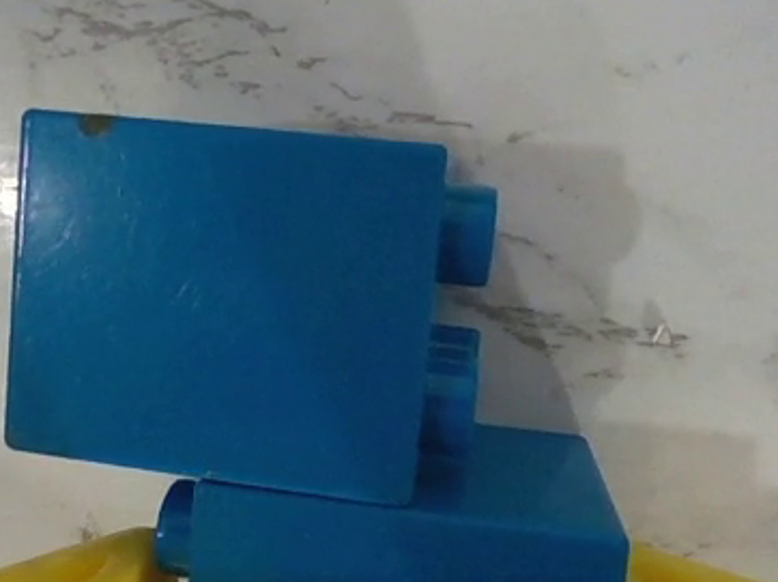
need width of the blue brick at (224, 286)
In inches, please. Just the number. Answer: 1.2
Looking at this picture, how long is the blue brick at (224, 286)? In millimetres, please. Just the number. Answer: 48
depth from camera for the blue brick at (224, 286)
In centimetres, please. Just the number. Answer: 7.4
